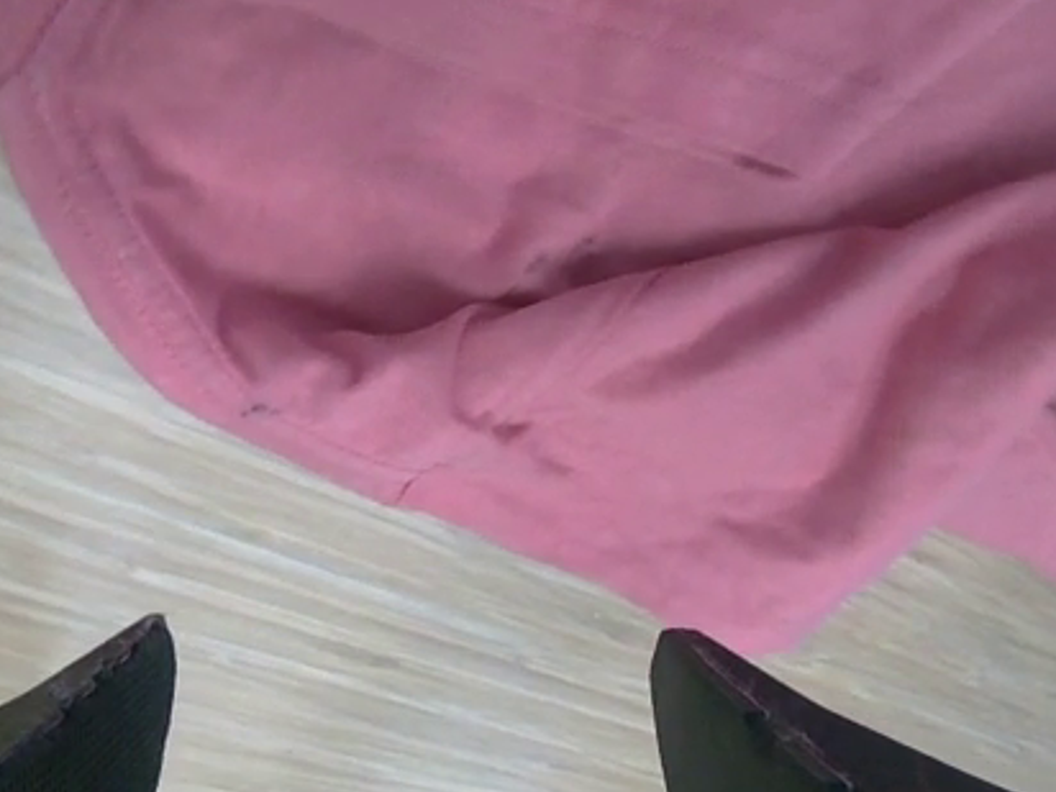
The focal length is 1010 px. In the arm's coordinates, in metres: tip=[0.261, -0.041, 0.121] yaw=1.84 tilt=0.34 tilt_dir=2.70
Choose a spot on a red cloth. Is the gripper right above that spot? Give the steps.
Red cloth: pixel (701, 247)
Spot straight below the gripper: (331, 371)
Error right in the image ≈ 0.093 m
Error up in the image ≈ 0.015 m
Image right, in the arm's axes = (cos(yaw), sin(yaw)) = (cos(1.84), sin(1.84)) = (-0.266, 0.964)
Image up, in the arm's axes = (-sin(yaw), cos(yaw)) = (-0.964, -0.266)
Move = error right × image right + error up × image up = 0.093 × (-0.266, 0.964) + 0.015 × (-0.964, -0.266) = (-0.039, 0.086) m
Target = tip + move = (0.261, -0.041) + (-0.039, 0.086) = (0.222, 0.045) m
Length of the move = √((-0.039)² + 0.086²) = 0.094 m
Lined up (within 0.02 m)? 0.094 ≥ 0.02, so no
